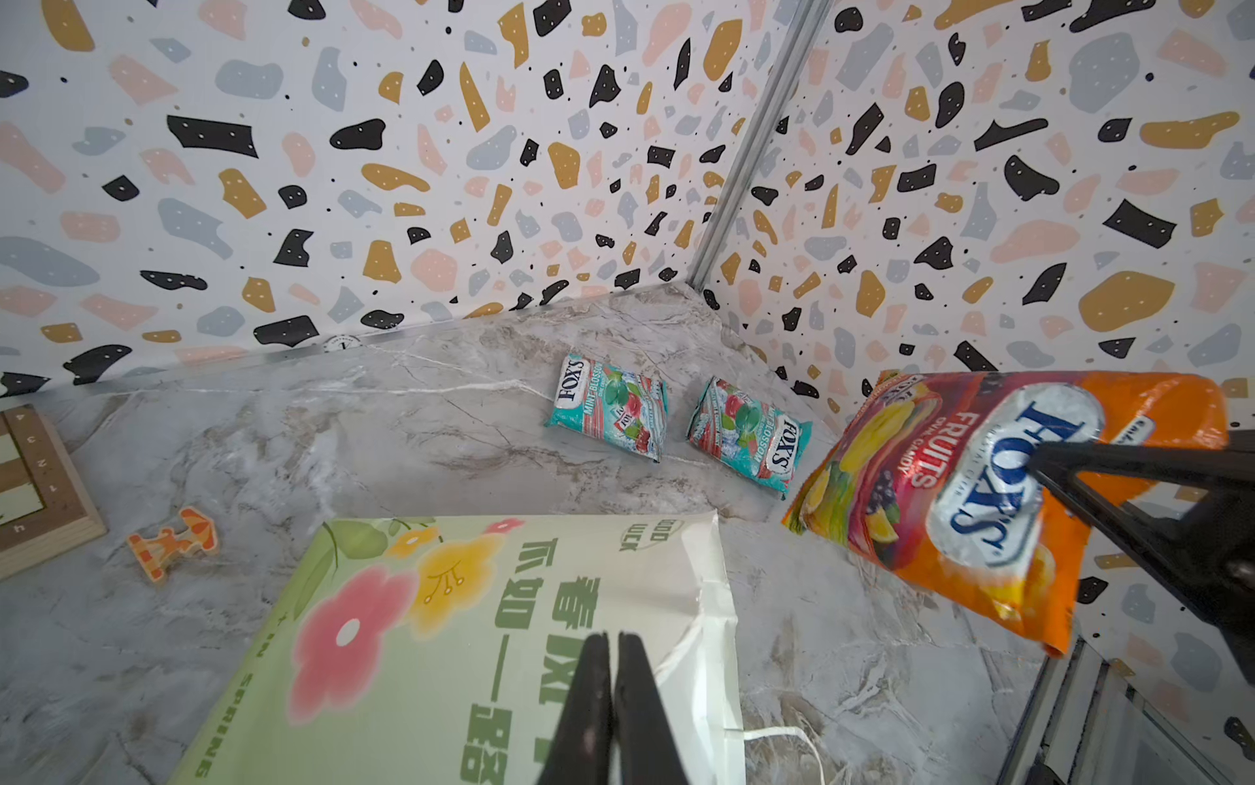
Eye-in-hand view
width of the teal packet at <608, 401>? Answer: 0.141 m, roughly.
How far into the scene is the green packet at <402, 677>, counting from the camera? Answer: Estimated at 0.175 m.
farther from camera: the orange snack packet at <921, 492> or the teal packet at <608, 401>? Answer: Looks like the teal packet.
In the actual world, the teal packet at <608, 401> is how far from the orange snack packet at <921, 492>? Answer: Looks like 0.357 m.
